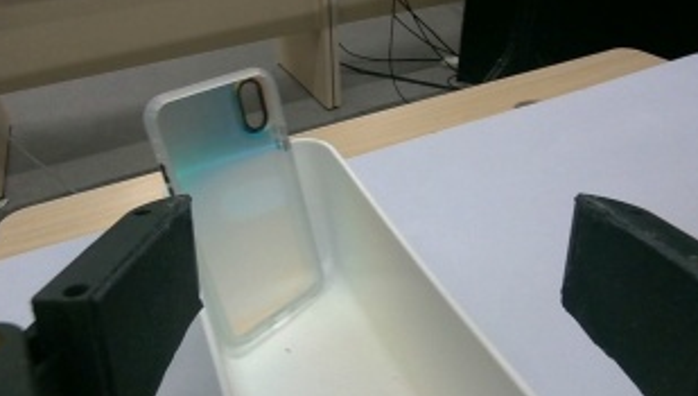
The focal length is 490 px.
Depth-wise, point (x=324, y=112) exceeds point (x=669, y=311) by 69.8 inches.
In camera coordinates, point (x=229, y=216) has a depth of 10.7 inches.
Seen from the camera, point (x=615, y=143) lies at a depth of 19.3 inches.
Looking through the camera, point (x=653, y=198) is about 16.4 inches away.
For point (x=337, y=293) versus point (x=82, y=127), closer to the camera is point (x=337, y=293).
